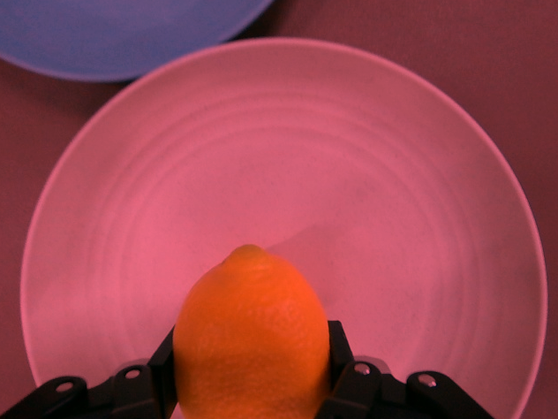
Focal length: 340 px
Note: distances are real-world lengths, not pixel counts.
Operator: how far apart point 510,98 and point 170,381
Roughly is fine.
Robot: approx. 20 cm
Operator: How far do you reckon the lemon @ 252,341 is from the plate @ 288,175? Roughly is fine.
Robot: approx. 8 cm
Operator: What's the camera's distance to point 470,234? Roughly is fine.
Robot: approx. 15 cm
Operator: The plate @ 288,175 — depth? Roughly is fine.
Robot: approx. 17 cm
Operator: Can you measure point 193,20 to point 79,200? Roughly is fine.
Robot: approx. 10 cm
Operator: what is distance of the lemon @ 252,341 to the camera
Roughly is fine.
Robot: approx. 12 cm
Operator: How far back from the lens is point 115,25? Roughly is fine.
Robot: approx. 17 cm
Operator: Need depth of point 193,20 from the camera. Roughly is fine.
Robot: approx. 16 cm
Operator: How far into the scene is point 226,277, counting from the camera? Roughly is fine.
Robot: approx. 13 cm
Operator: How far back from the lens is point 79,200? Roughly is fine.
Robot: approx. 16 cm
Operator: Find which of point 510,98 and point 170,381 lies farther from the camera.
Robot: point 510,98
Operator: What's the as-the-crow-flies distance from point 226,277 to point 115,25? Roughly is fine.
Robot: approx. 14 cm
